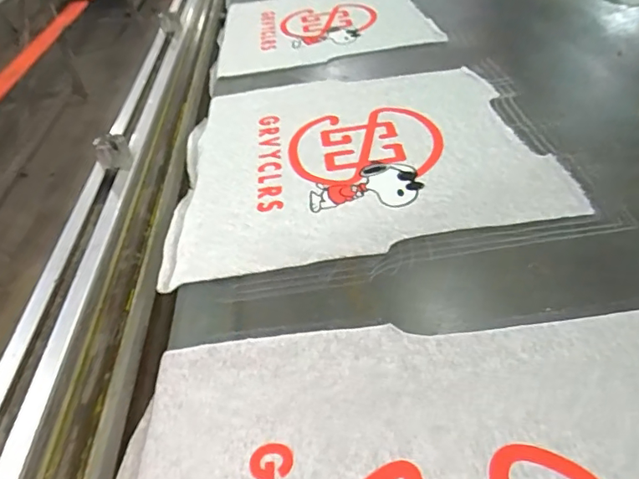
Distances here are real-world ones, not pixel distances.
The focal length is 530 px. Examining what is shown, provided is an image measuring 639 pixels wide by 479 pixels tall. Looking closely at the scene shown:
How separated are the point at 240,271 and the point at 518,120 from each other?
38.5 cm

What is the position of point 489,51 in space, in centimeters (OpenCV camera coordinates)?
(26.0, -28.7, 81.5)

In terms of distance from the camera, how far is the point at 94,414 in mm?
399

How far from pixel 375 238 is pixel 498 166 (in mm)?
178

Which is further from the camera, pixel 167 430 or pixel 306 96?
pixel 306 96

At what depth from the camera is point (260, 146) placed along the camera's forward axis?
67.4cm

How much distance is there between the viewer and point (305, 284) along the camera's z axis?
0.484 meters

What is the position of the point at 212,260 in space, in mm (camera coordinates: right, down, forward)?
(-104, 21, 516)

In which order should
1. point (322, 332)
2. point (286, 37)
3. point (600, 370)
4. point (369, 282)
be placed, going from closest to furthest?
point (600, 370)
point (322, 332)
point (369, 282)
point (286, 37)

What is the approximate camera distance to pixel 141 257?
1.763 ft

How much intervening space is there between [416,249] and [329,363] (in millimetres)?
150

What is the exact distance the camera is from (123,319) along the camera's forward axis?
47.5 centimetres

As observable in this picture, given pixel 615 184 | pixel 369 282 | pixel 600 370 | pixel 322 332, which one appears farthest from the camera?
pixel 615 184

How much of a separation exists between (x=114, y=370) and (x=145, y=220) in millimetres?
200

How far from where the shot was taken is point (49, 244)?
5.966 ft

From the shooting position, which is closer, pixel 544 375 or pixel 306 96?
pixel 544 375

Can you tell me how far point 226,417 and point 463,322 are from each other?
19.6 cm

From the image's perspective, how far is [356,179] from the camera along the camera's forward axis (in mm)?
596

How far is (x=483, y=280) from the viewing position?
46.0cm

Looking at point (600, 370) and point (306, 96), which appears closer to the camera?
point (600, 370)

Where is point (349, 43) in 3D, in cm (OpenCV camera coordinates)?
(5.1, -33.2, 91.0)

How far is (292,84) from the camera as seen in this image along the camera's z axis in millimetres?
812

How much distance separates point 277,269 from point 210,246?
0.081 meters
